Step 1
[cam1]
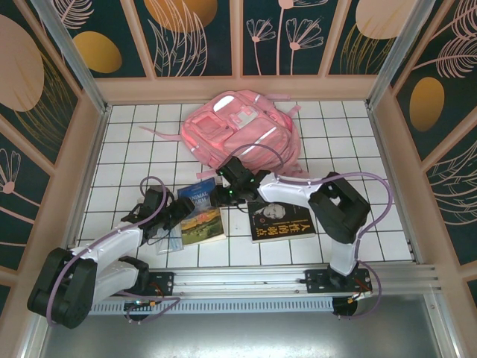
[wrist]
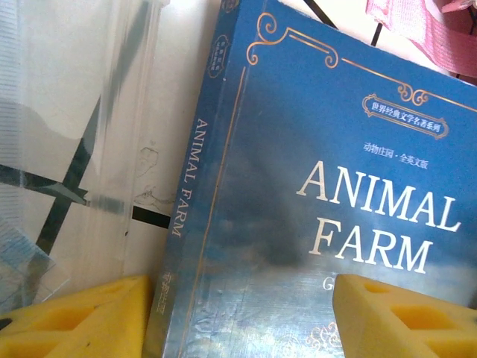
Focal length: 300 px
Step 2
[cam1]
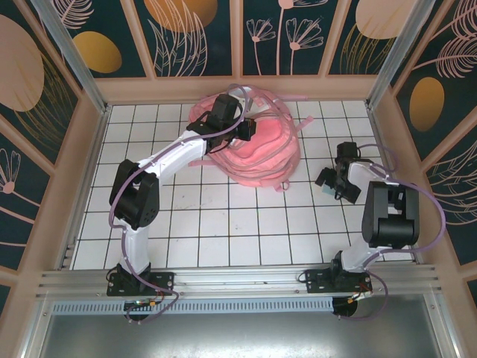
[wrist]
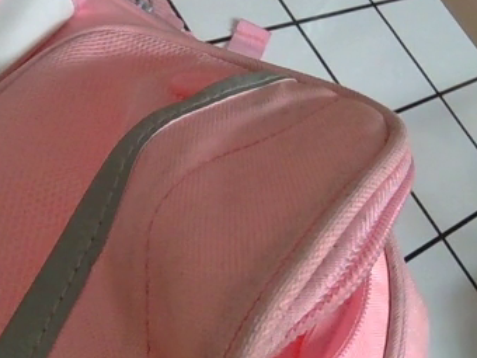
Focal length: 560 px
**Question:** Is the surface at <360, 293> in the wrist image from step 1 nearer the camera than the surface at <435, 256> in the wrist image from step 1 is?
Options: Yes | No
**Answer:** Yes

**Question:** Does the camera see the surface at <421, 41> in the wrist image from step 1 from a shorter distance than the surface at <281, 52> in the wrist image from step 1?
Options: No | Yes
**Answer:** No

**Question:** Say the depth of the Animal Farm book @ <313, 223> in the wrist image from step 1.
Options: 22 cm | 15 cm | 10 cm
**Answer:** 10 cm

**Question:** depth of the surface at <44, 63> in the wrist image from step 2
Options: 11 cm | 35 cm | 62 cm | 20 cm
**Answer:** 20 cm

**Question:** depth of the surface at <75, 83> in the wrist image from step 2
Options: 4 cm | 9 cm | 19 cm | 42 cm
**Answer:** 19 cm

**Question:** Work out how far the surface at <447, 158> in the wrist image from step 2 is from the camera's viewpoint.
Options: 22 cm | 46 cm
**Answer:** 46 cm

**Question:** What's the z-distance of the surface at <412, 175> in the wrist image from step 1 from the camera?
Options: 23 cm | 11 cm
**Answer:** 11 cm

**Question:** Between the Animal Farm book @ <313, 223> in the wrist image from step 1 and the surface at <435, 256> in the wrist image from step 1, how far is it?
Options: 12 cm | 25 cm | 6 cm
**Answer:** 6 cm

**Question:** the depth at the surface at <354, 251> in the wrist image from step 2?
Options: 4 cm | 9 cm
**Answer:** 9 cm

